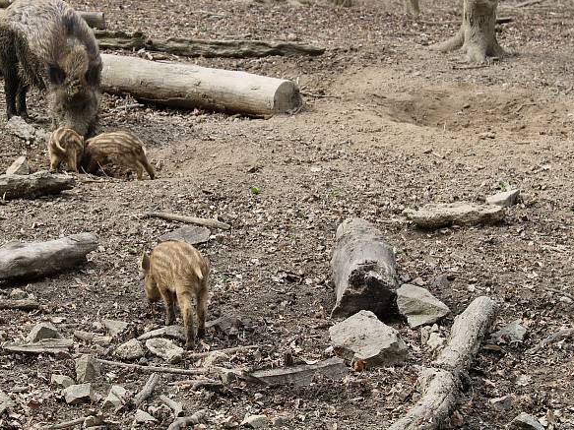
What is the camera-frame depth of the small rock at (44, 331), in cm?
509.0
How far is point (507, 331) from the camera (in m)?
5.293
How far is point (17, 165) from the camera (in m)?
7.801
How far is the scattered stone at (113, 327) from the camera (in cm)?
529.3
